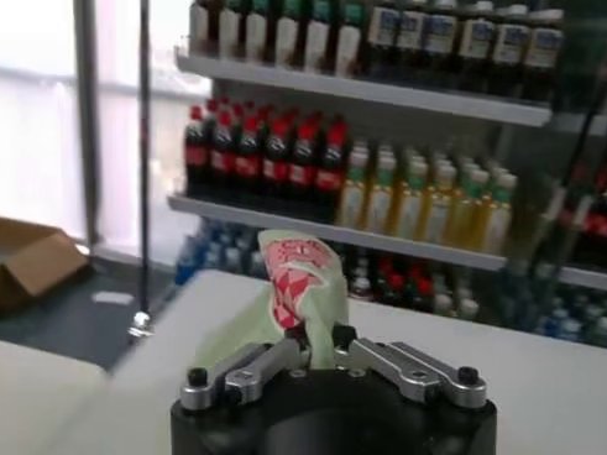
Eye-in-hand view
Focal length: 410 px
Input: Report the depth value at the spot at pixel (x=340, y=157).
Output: ~1021mm
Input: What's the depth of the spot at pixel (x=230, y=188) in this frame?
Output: ~1083mm
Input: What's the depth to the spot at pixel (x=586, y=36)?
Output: ~847mm
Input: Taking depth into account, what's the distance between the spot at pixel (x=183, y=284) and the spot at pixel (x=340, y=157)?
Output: ~569mm
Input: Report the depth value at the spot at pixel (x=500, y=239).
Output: ~1018mm
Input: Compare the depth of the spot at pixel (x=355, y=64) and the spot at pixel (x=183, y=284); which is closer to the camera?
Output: the spot at pixel (x=355, y=64)
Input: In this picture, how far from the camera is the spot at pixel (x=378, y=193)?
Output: ~1023mm
